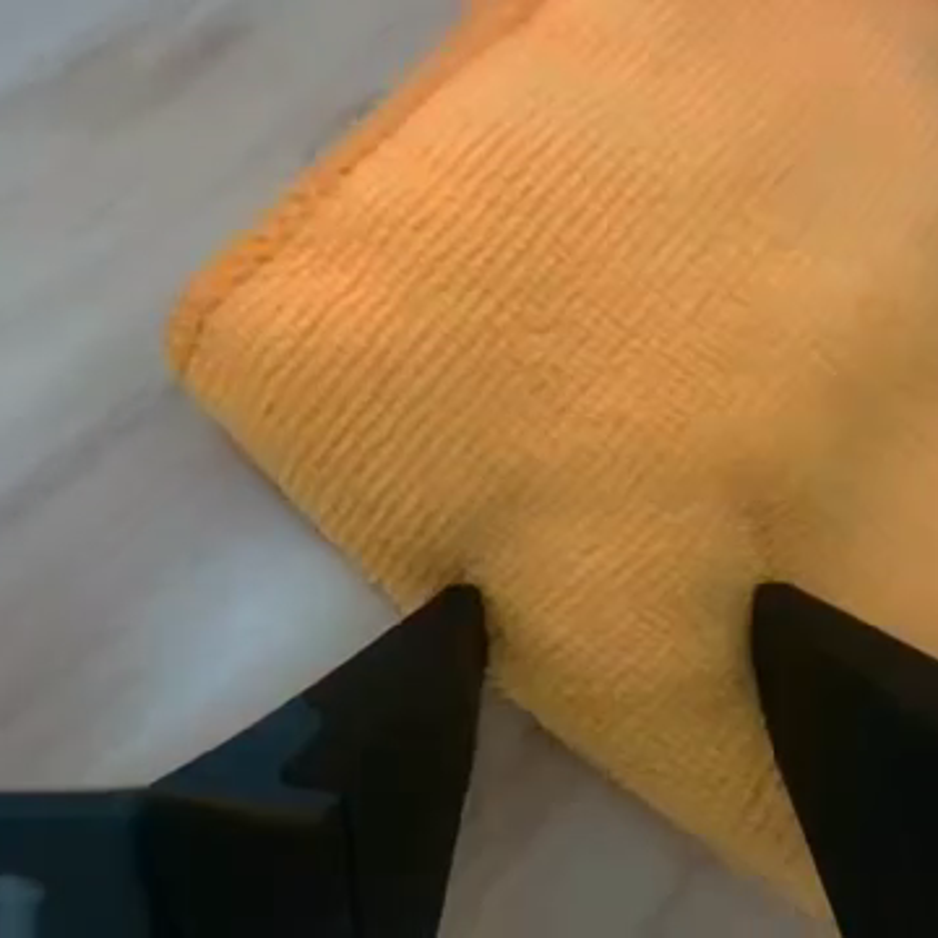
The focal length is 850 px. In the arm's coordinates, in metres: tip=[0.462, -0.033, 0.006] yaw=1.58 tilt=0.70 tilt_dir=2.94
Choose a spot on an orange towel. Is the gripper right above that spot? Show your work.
Orange towel: pixel (712, 316)
Spot straight below the gripper: (609, 625)
Error right in the image ≈ 0.011 m
Error up in the image ≈ 0.040 m
Image right, in the arm's axes = (cos(yaw), sin(yaw)) = (cos(1.58), sin(1.58)) = (-0.009, 1.000)
Image up, in the arm's axes = (-sin(yaw), cos(yaw)) = (-1.000, -0.009)
Move = error right × image right + error up × image up = 0.011 × (-0.009, 1.000) + 0.040 × (-1.000, -0.009) = (-0.040, 0.011) m
New position = tip + move = (0.462, -0.033) + (-0.040, 0.011) = (0.422, -0.022) m
Length of the move = √((-0.040)² + 0.011²) = 0.041 m
Lined up (within 0.02 m)? 0.041 ≥ 0.02, so no
